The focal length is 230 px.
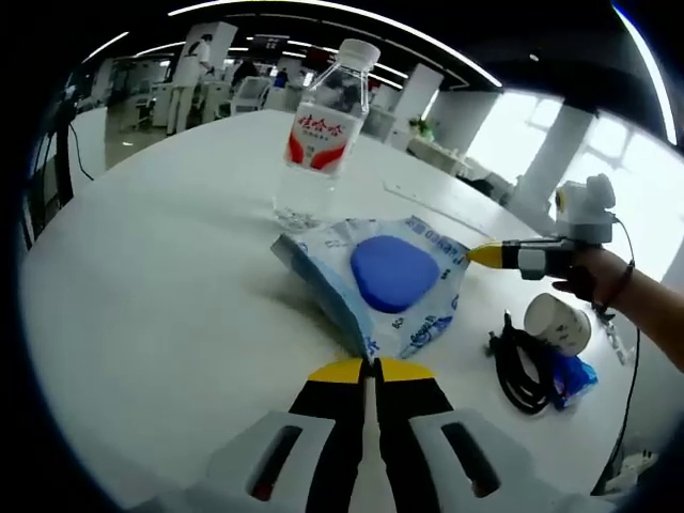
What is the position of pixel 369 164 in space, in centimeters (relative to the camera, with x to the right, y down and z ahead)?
(1.3, -23.0, 49.9)

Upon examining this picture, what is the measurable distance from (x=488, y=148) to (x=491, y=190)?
1.72 metres

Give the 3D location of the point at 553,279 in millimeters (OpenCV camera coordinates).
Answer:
(576, 53, 512)

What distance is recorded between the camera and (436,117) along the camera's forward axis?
5.14m

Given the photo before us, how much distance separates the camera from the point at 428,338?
0.533 feet

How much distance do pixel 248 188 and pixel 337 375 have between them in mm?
230

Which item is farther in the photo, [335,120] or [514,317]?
[514,317]

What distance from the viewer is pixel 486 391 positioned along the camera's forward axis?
14.7cm

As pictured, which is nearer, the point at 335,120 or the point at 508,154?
the point at 335,120

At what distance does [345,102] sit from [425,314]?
18.1 centimetres

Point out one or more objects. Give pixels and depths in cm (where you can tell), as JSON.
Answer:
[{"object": "water bottle", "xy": [321, 139]}, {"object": "blue-and-white packet", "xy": [333, 276], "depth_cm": 14.1}, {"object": "white table", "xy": [160, 289]}]

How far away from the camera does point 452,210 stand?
484mm

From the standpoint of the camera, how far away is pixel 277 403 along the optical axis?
95mm

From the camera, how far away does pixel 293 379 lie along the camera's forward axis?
109 mm

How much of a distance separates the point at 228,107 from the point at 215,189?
9.147 ft

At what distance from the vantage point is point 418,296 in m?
0.19

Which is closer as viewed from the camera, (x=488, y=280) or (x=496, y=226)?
(x=488, y=280)

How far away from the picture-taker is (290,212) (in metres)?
0.20
